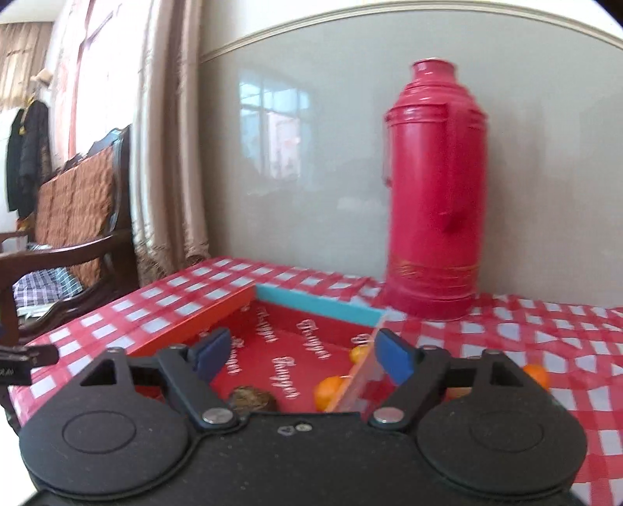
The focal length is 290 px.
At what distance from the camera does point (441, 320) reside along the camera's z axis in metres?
0.36

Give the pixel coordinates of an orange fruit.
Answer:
[329,389]

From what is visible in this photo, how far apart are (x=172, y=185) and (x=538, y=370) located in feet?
2.49

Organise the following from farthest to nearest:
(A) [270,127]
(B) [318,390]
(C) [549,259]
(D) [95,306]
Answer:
(D) [95,306] → (A) [270,127] → (C) [549,259] → (B) [318,390]

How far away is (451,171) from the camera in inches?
10.80

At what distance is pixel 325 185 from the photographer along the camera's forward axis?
553 mm

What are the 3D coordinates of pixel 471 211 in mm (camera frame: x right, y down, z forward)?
(211, -65, 317)

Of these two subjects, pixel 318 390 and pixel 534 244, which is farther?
pixel 534 244

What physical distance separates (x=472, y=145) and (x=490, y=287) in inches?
10.80

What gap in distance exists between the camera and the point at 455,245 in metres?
0.33

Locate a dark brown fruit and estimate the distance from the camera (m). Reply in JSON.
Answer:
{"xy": [251, 397], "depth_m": 0.206}

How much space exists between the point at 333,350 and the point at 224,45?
74.6 cm

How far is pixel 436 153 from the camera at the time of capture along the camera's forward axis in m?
0.30

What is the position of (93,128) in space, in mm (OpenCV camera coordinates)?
(-1175, -757, 1165)

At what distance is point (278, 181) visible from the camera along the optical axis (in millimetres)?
601

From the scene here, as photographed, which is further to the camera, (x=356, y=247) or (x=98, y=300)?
(x=98, y=300)

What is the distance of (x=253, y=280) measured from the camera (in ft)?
1.71

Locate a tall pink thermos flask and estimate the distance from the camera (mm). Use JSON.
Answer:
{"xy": [436, 195], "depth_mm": 316}

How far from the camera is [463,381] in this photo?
3.07 inches

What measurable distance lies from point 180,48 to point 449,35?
611 millimetres
